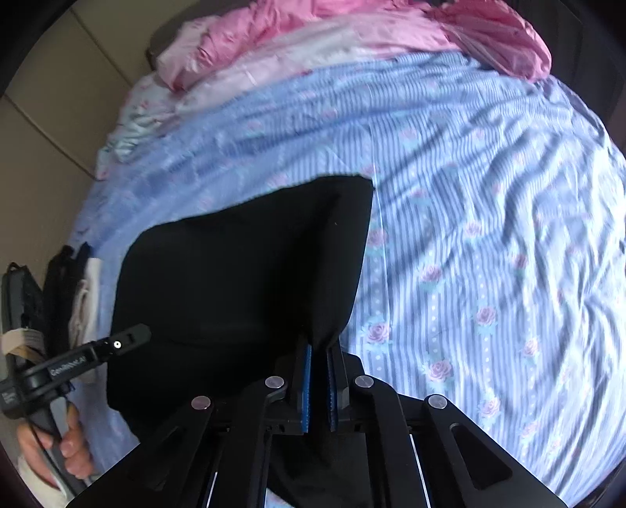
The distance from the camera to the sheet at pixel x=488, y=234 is 196 mm.
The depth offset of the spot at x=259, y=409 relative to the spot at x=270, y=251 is -124 mm.
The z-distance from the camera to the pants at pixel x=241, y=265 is 185 mm.
